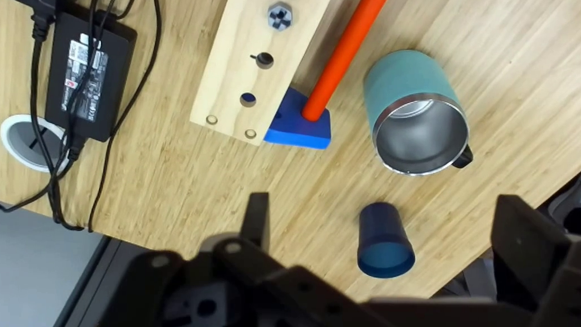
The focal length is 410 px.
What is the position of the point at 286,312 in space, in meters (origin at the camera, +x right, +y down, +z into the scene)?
(-0.001, 0.031, 0.088)

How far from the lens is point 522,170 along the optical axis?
0.530 m

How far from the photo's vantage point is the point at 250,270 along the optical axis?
4.15 inches

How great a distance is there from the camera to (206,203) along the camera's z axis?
0.609 m

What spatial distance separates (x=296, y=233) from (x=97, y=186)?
0.297 m

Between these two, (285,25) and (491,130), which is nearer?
(285,25)

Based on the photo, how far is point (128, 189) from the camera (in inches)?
23.70

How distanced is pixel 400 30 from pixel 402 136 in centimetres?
11.2

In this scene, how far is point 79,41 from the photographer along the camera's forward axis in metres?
0.437

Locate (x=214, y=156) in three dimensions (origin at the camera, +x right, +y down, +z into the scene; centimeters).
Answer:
(-10.0, -0.9, 55.3)

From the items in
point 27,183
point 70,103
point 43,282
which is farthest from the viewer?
point 43,282

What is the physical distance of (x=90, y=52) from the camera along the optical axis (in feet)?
1.442

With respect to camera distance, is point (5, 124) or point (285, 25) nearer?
point (285, 25)

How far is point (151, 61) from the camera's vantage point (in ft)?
1.543

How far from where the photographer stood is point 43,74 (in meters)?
0.489

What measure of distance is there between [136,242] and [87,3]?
0.379m

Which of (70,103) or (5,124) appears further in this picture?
(5,124)

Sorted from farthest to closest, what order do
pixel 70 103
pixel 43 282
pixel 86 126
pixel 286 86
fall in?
pixel 43 282, pixel 86 126, pixel 70 103, pixel 286 86

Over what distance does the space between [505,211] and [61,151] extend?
526 millimetres

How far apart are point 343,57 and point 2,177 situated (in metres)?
0.519

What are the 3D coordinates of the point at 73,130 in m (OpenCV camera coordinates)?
(-0.261, -0.040, 0.508)

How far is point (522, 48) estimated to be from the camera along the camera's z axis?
0.431 meters

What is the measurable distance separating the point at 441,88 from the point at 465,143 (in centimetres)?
5.6
